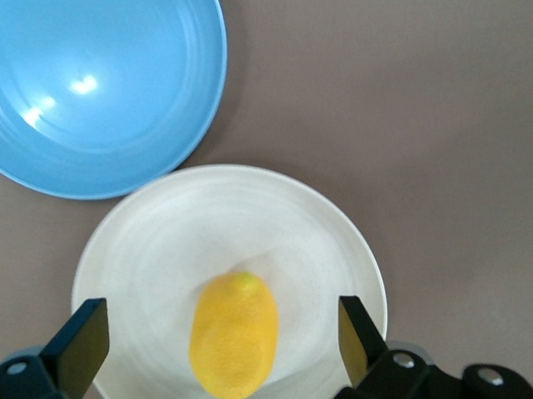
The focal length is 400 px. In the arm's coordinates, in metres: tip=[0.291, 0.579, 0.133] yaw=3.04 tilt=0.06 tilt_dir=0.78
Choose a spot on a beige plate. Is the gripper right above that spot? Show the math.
Beige plate: at (166, 250)
Spot straight below the gripper: (238, 215)
Gap right in the picture ≈ -0.054 m
Gap up in the picture ≈ -0.027 m
Picture right, in the arm's axes = (cos(yaw), sin(yaw)) = (cos(3.04), sin(3.04)) = (-0.995, 0.101)
Picture up, in the arm's axes = (-sin(yaw), cos(yaw)) = (-0.101, -0.995)
Move = gap right * picture right + gap up * picture up = -0.054 * (-0.995, 0.101) + (-0.027) * (-0.101, -0.995) = (0.056, 0.021) m
Goal = tip + move = (0.291, 0.579) + (0.056, 0.021) = (0.347, 0.600) m
Distance to move = sqrt(0.056^2 + 0.021^2) = 0.060 m
Lined up (within 0.02 m)? 0.060 >= 0.02, so no
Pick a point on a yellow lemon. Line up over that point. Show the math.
Yellow lemon: at (235, 335)
Spot straight below the gripper: (238, 215)
Gap right in the picture ≈ 0.001 m
Gap up in the picture ≈ -0.056 m
Picture right, in the arm's axes = (cos(yaw), sin(yaw)) = (cos(3.04), sin(3.04)) = (-0.995, 0.101)
Picture up, in the arm's axes = (-sin(yaw), cos(yaw)) = (-0.101, -0.995)
Move = gap right * picture right + gap up * picture up = 0.001 * (-0.995, 0.101) + (-0.056) * (-0.101, -0.995) = (0.005, 0.056) m
Goal = tip + move = (0.291, 0.579) + (0.005, 0.056) = (0.296, 0.635) m
Distance to move = sqrt(0.005^2 + 0.056^2) = 0.056 m
Lined up before moving (within 0.02 m)? 0.056 >= 0.02, so no
